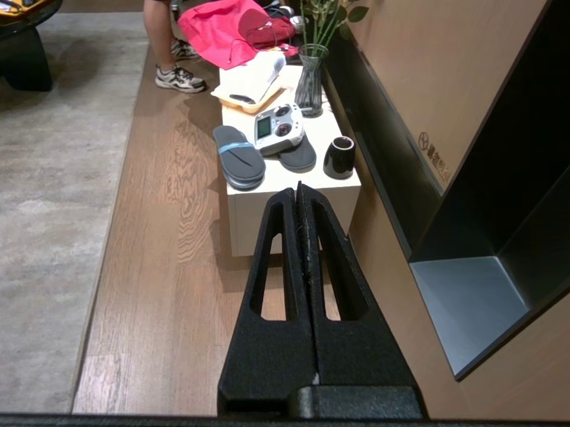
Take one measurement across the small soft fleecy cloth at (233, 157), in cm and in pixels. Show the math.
True size ≈ 11.2 cm
Opposite edges: (220, 161), (258, 151)
Size in the image = √((258 - 220)² + (161 - 151)²) = 39 px
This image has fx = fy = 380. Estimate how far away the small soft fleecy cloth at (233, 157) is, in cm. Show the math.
Distance from the camera = focal length × true size / size in the image = 380 × 11.2 / 39 = 109.1 cm
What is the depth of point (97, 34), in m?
2.52
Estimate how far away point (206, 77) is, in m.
2.20
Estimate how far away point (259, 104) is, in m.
1.27
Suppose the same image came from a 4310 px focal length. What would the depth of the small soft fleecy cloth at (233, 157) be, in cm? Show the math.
Distance from the camera = focal length × true size / size in the image = 4310 × 11.2 / 39 = 1237.7 cm
